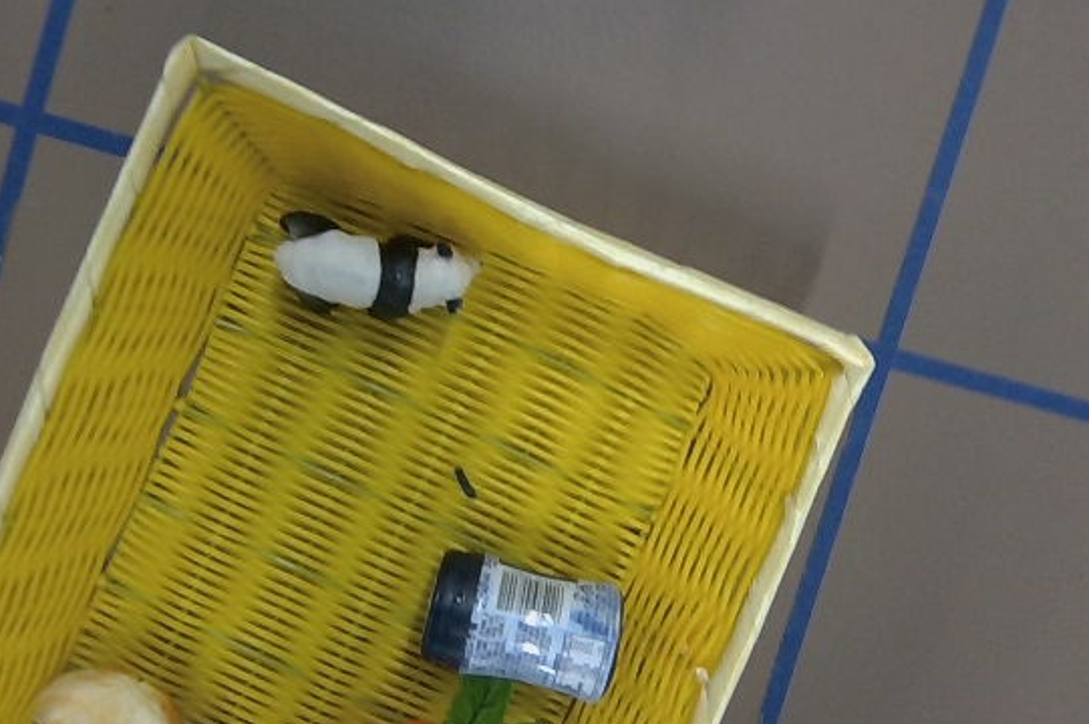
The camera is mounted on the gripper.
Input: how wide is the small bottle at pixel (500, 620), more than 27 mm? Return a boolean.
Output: true
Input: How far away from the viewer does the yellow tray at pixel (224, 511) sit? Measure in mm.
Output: Maybe 417 mm.
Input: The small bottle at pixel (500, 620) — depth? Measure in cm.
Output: Approximately 37.7 cm.
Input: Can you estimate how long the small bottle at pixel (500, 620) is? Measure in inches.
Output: It comes to about 3.0 in.
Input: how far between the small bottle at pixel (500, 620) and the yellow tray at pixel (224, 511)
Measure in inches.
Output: Just about 5.3 in.
